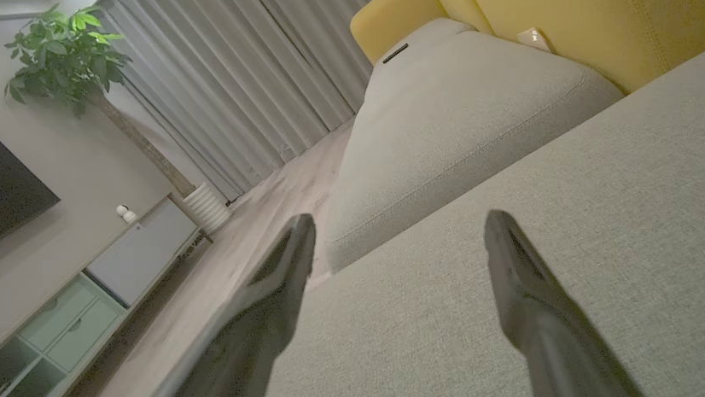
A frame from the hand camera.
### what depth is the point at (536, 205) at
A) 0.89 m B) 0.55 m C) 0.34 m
C

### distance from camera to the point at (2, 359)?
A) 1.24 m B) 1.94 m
B

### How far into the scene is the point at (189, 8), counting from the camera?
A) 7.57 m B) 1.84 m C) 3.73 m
C

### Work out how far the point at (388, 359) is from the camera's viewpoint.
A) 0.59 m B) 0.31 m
B

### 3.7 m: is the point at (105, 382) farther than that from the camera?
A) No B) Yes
A

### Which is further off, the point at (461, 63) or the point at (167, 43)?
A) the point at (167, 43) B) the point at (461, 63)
A

